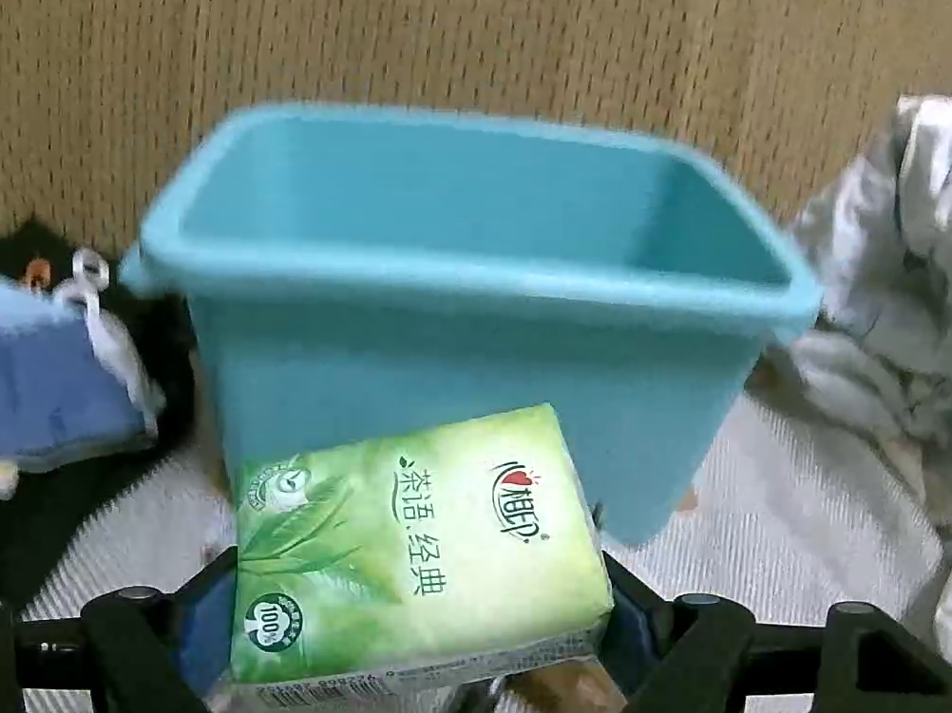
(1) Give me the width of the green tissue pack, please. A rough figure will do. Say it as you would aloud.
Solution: three inches
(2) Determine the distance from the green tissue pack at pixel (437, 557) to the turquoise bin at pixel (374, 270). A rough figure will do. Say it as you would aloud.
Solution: five inches
